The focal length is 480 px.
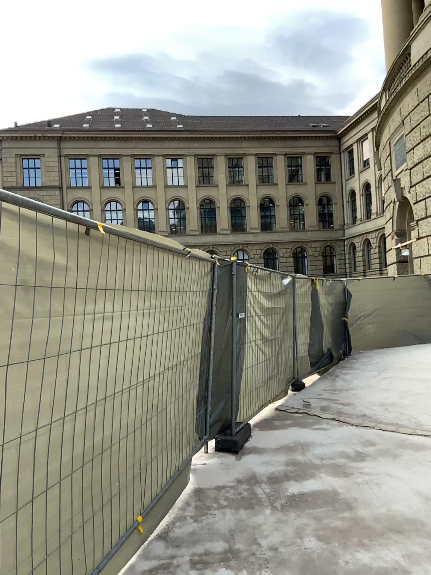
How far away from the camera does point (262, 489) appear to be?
12.6ft

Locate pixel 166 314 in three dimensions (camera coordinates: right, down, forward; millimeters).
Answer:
(-374, 213, 3566)

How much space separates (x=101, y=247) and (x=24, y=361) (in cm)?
78

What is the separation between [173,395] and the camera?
3848mm

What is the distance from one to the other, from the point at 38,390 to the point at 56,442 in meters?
0.30

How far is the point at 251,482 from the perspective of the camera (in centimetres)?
398

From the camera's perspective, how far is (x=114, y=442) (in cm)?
275

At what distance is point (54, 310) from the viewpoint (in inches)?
82.7

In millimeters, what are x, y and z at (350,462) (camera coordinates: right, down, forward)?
(1236, 1633, 4430)

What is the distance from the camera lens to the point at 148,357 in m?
3.22

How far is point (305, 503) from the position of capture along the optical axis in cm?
357

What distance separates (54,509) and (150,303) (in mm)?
1417

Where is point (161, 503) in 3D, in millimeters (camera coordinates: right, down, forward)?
(-402, 1595, 3523)

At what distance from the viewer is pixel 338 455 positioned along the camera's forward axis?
462 centimetres

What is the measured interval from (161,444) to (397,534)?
66.9 inches

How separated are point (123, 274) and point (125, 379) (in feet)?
2.08

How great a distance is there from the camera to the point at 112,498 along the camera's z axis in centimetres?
275
